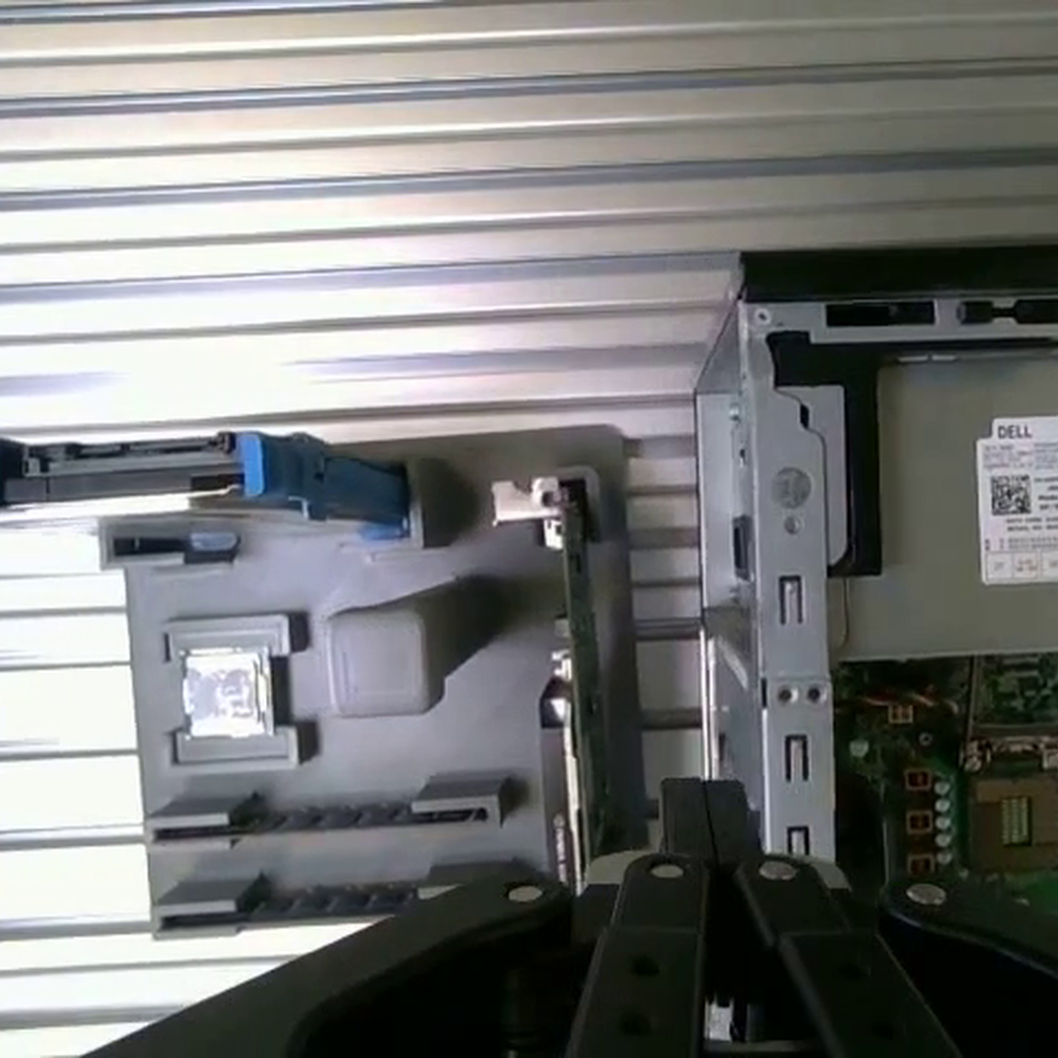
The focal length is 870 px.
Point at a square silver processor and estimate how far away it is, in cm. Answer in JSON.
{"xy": [228, 693], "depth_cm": 35.9}
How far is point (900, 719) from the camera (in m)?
0.356
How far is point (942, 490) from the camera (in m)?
0.222
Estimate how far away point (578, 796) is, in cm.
30.1
